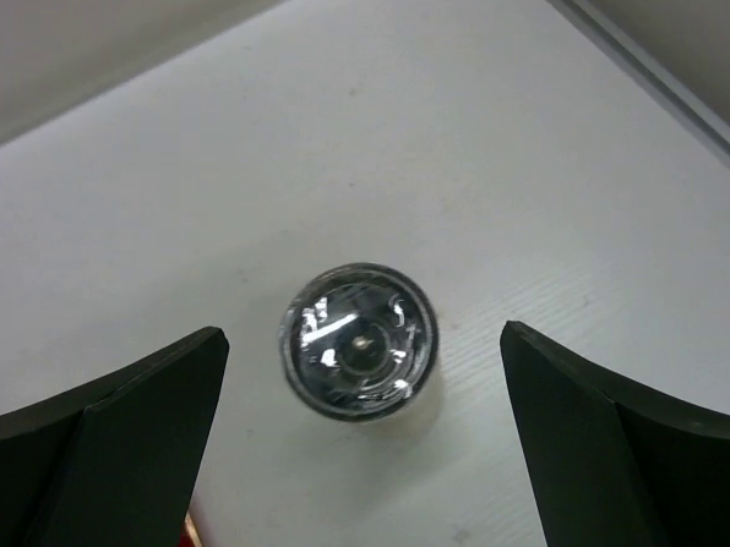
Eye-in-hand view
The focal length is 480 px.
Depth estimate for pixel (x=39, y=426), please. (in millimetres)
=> 76 mm
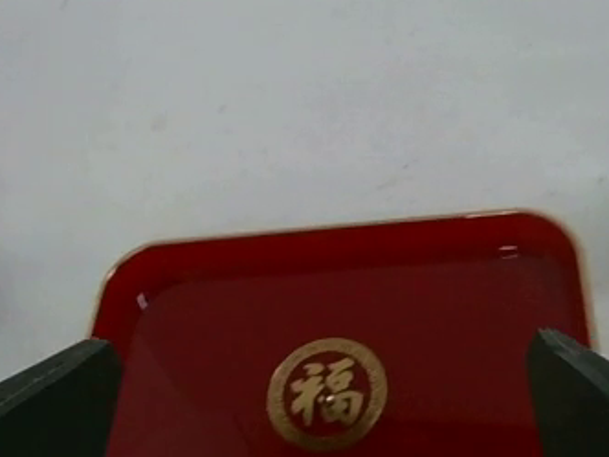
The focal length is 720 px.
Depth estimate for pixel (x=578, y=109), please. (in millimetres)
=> 392 mm
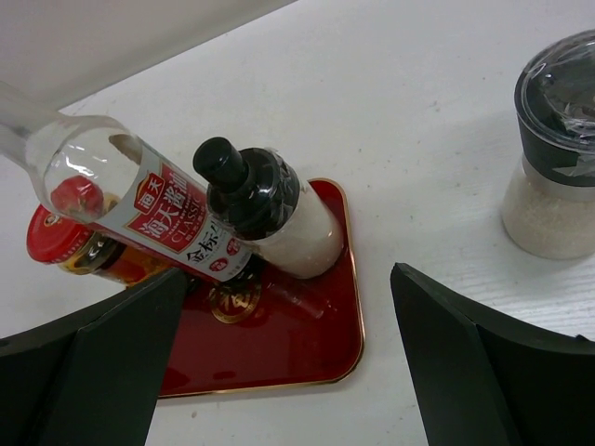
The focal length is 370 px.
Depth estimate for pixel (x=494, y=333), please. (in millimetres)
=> 76 mm
